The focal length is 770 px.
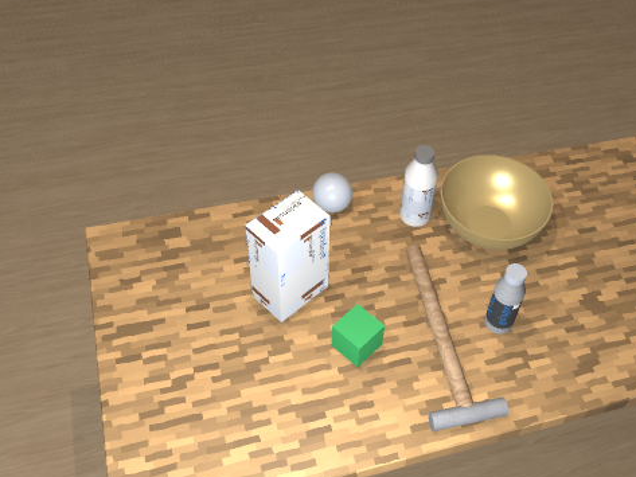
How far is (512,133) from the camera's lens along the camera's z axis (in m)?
2.393

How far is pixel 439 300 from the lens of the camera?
1198 mm

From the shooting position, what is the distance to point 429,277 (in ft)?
3.929

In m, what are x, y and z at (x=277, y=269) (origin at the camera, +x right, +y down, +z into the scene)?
(-0.054, 0.042, 1.066)

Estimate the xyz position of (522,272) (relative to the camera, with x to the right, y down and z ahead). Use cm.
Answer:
(29.0, 4.8, 106.9)

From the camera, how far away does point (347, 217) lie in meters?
1.302

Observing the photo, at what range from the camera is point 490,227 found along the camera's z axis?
4.215 feet

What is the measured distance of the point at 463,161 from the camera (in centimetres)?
128.5

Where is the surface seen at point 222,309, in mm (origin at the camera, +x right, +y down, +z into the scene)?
(-143, 108, 1188)

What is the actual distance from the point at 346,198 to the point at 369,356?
0.277 metres

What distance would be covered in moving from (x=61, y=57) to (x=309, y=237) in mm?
1798

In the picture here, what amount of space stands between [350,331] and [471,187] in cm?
37.9

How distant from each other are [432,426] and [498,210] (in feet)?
1.411

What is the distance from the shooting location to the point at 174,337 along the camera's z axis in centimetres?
115.7

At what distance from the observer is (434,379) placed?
1112 millimetres

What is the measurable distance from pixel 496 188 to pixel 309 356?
454 mm

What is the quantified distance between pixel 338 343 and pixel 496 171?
43.1cm

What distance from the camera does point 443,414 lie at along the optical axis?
105.0 cm
